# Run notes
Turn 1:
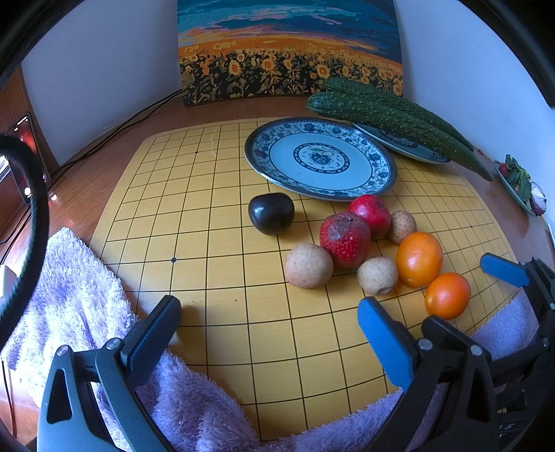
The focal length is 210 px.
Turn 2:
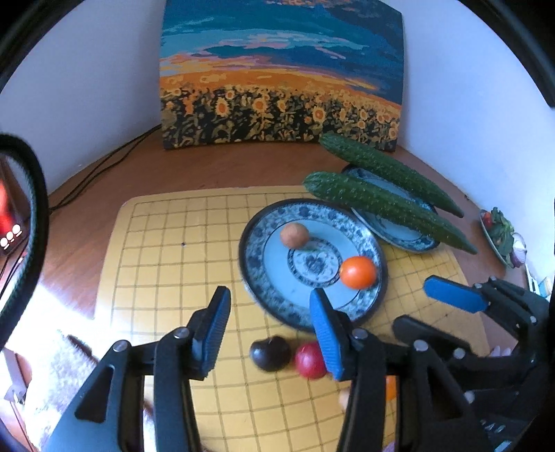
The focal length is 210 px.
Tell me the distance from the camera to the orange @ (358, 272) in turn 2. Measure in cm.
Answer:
The distance between the camera and the orange @ (358, 272) in turn 2 comes out to 16.9 cm.
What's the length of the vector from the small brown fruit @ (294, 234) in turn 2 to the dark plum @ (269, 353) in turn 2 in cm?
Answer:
The direct distance between the small brown fruit @ (294, 234) in turn 2 and the dark plum @ (269, 353) in turn 2 works out to 10.6 cm.
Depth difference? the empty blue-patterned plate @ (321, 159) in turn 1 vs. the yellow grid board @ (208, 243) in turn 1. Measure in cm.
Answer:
The empty blue-patterned plate @ (321, 159) in turn 1 is farther from the camera than the yellow grid board @ (208, 243) in turn 1 by 5.3 cm.
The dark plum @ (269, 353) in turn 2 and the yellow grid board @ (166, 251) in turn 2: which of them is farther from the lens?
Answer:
For the dark plum @ (269, 353) in turn 2 versus the yellow grid board @ (166, 251) in turn 2, the deeper object is the yellow grid board.
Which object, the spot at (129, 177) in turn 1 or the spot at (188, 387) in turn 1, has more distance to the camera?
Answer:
Of the two, the spot at (129, 177) in turn 1 and the spot at (188, 387) in turn 1, the farther is the spot at (129, 177) in turn 1.
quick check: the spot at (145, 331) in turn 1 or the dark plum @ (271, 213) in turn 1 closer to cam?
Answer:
Comparing the spot at (145, 331) in turn 1 and the dark plum @ (271, 213) in turn 1, the smaller distance from the camera belongs to the spot at (145, 331) in turn 1.
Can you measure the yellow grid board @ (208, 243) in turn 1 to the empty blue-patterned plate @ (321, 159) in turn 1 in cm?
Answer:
As the crow flies, the yellow grid board @ (208, 243) in turn 1 to the empty blue-patterned plate @ (321, 159) in turn 1 is 13.3 cm.
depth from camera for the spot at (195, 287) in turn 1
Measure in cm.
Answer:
The distance between the lens and the spot at (195, 287) in turn 1 is 12.0 cm.
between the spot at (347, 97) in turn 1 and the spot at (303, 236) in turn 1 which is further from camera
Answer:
Measured from the camera, the farther of the spot at (347, 97) in turn 1 and the spot at (303, 236) in turn 1 is the spot at (347, 97) in turn 1.
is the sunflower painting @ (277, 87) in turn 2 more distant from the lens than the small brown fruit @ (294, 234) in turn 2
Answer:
Yes.
